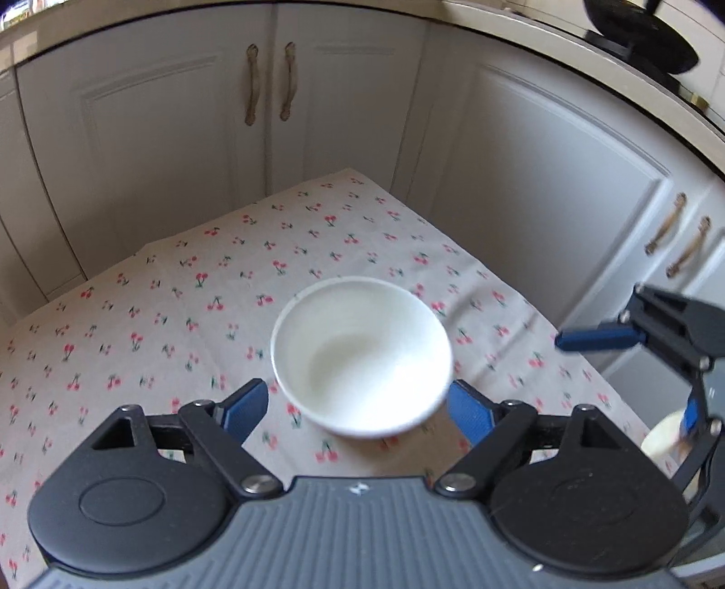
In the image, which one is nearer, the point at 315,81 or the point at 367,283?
the point at 367,283

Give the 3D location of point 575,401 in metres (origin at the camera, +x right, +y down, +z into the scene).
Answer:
(0.194, 0.087, 0.248)

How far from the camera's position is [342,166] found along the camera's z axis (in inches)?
27.40

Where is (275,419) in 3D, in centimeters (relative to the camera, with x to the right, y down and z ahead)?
(-5.7, 7.9, 21.6)

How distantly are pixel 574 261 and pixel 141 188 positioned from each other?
0.79 meters

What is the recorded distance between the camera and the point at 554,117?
1.542 ft

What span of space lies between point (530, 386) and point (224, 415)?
248 mm

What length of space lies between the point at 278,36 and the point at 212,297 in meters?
0.41

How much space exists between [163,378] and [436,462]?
0.677 feet

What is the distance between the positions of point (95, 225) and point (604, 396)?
0.68m

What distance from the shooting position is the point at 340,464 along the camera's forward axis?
20.3 centimetres

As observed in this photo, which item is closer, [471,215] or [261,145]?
[261,145]

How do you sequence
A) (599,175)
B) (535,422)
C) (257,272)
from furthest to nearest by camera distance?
1. (599,175)
2. (257,272)
3. (535,422)

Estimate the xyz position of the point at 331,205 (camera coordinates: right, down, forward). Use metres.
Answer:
(-0.032, -0.112, 0.369)

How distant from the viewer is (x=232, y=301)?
0.889 feet

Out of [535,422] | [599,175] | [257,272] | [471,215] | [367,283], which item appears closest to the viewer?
[535,422]

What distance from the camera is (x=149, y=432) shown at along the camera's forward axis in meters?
0.08

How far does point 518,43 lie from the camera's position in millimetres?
399

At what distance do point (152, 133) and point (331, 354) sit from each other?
0.41m

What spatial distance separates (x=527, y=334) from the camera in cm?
28.9

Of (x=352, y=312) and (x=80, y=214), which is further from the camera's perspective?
(x=80, y=214)

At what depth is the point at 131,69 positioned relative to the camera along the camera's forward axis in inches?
10.90

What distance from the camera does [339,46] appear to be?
1.511 feet
